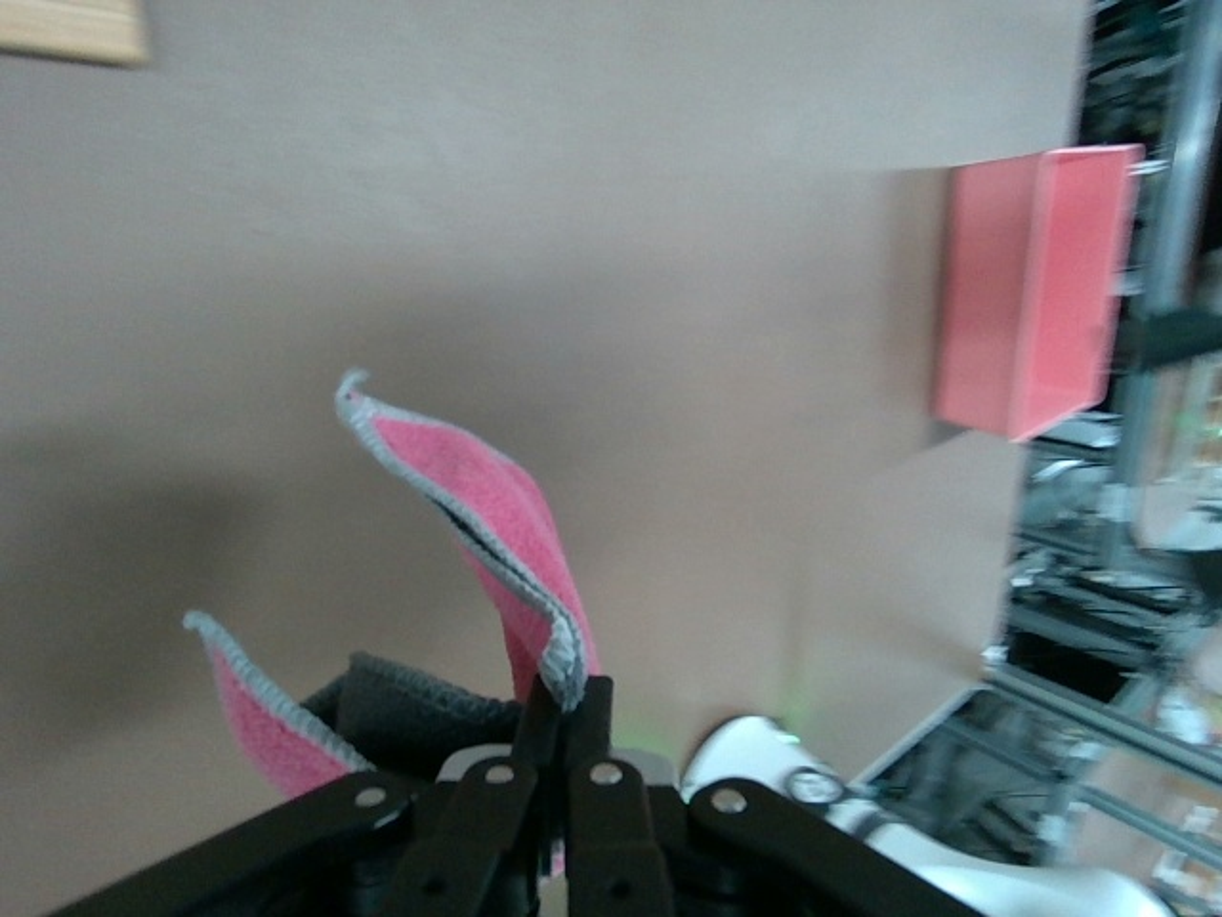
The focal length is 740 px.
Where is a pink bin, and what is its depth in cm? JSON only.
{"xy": [1041, 224], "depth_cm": 79.1}
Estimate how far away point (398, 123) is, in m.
0.435
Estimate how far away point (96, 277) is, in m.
0.360
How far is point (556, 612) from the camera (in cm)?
15.3
